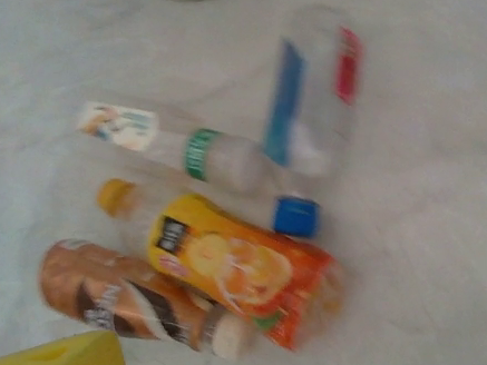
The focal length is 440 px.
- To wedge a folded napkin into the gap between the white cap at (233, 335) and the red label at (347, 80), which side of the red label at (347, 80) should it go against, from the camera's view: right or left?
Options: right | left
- left
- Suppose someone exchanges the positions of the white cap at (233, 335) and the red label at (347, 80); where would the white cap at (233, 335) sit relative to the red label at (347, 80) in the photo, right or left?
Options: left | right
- right
